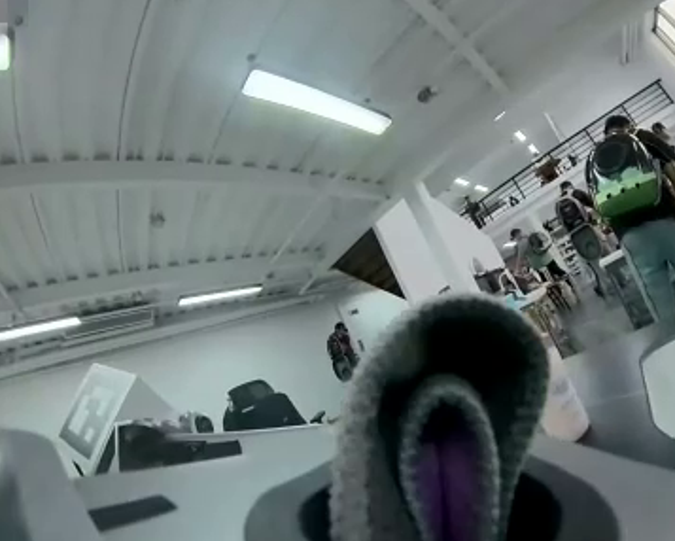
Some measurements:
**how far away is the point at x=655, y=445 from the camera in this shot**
12.8 cm

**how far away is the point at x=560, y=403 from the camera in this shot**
23.3 cm

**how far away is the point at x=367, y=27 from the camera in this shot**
172.0 cm

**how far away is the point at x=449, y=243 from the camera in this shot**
309.3 cm

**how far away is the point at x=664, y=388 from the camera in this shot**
17.9 cm

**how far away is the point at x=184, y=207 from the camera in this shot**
289.3 cm

